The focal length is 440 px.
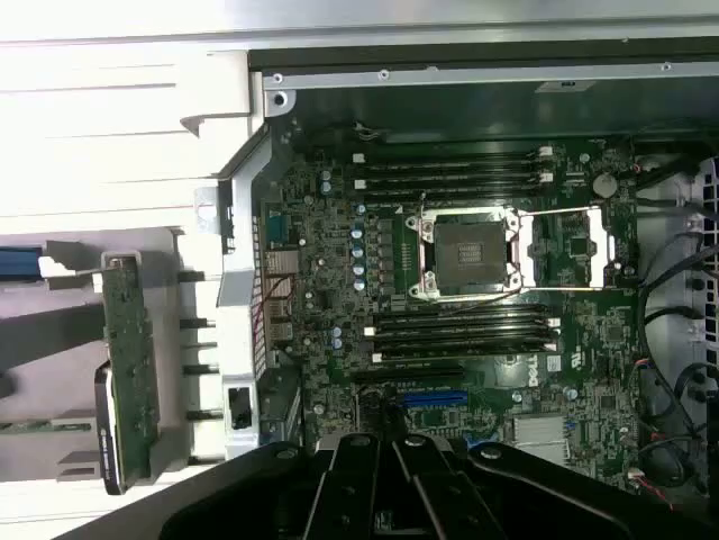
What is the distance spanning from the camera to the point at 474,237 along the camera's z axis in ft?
1.18

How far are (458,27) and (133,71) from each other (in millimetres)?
276

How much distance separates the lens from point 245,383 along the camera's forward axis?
210 millimetres

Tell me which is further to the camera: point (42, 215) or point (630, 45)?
point (42, 215)

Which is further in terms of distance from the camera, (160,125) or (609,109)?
(160,125)

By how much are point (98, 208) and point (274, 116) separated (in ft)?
0.80

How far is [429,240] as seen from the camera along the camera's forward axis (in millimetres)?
357

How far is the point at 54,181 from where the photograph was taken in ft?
1.21

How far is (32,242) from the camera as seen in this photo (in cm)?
36.3

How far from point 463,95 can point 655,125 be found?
7.87 inches

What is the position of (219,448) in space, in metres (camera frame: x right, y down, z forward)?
(-0.120, 0.149, 0.379)

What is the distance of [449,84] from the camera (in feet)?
0.69

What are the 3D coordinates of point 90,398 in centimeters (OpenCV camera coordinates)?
(-22.6, 10.4, 37.0)

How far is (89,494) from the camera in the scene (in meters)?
0.38

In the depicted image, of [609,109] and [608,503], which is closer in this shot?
[608,503]

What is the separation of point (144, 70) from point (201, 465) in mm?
338

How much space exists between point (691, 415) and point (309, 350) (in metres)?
0.32

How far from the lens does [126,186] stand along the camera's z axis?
37.1cm

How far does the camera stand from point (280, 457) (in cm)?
10.0

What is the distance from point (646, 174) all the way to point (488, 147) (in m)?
0.14

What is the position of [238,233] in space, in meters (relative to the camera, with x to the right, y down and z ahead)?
(-0.060, -0.021, 0.222)

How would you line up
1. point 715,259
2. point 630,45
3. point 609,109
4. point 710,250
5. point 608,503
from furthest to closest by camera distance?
point 715,259, point 710,250, point 609,109, point 630,45, point 608,503

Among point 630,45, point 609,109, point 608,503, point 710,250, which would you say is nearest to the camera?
point 608,503
